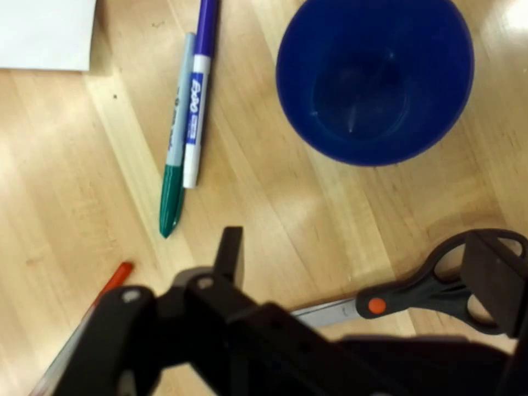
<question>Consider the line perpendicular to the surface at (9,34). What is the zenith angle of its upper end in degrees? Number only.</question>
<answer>7</answer>
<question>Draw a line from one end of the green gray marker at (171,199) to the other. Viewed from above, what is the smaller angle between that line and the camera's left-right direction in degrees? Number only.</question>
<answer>83</answer>
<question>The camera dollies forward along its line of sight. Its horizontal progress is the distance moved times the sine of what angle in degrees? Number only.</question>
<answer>13</answer>
